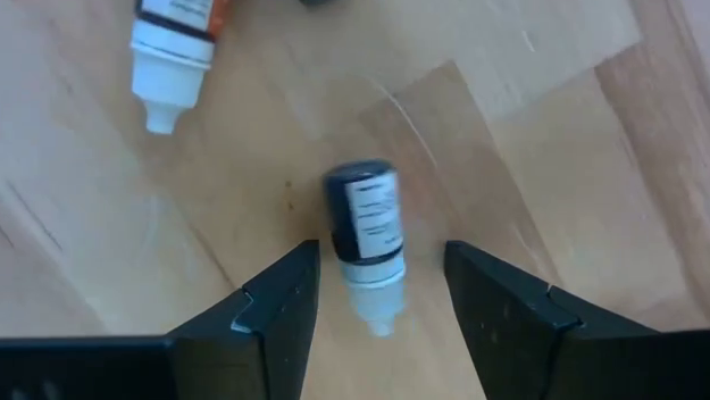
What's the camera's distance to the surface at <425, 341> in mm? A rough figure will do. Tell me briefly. Roughly 117 millimeters.
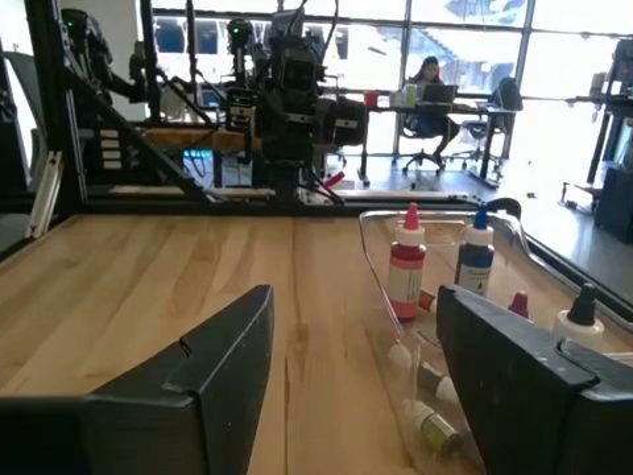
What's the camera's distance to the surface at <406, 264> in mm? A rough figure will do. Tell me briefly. Roughly 422 millimeters.
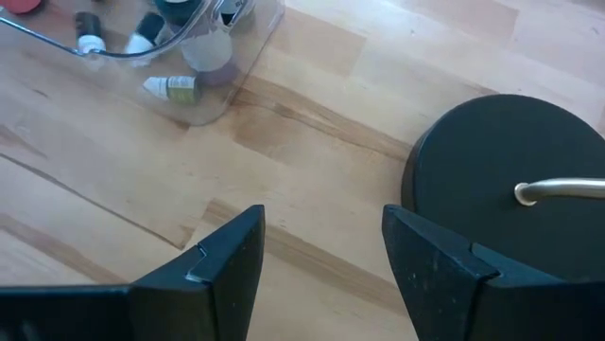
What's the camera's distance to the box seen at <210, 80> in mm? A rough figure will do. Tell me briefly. Roughly 236 millimeters.
